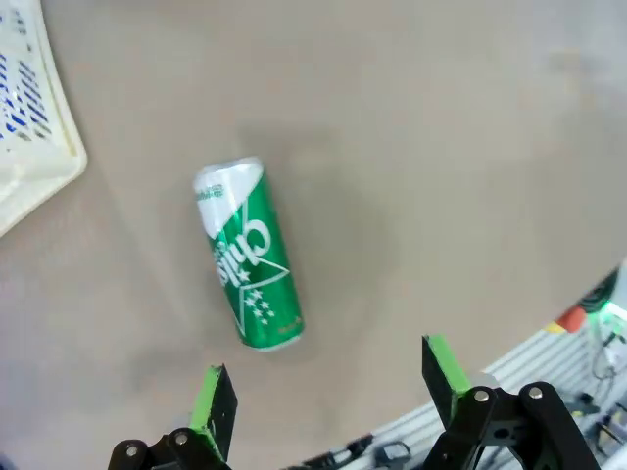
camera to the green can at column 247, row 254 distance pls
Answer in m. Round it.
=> 0.23 m
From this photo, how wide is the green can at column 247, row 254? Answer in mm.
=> 50 mm
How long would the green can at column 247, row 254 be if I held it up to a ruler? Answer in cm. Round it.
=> 13 cm
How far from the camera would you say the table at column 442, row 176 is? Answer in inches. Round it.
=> 11 in
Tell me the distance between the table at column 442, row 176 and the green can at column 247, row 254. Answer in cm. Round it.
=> 18 cm
